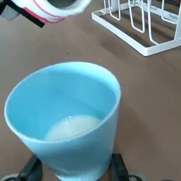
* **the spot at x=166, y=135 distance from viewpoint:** 18.2 centimeters.
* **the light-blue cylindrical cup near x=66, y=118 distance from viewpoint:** 17.7 centimeters.
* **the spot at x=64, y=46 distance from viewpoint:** 36.5 centimeters.
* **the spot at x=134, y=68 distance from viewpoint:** 27.7 centimeters.
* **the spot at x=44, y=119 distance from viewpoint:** 16.1 centimeters.
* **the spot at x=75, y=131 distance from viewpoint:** 16.8 centimeters.
